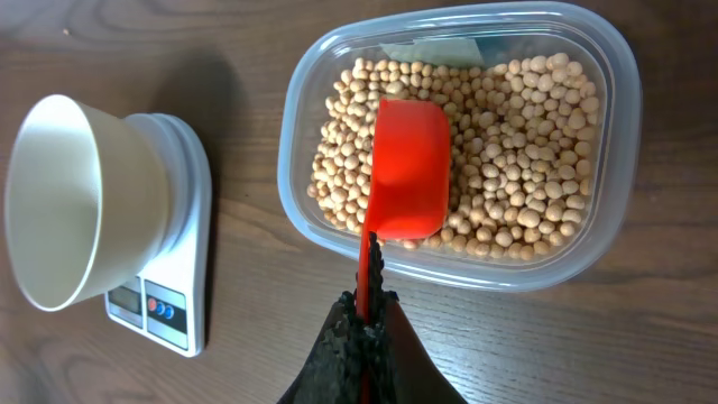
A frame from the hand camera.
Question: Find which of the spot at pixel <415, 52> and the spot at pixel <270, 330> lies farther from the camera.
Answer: The spot at pixel <270, 330>.

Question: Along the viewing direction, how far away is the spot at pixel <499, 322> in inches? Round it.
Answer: 8 inches.

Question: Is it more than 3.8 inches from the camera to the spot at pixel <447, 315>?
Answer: Yes.

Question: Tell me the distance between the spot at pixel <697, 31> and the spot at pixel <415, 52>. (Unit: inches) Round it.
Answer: 5 inches.

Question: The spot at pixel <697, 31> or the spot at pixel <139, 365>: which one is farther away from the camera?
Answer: The spot at pixel <139, 365>.

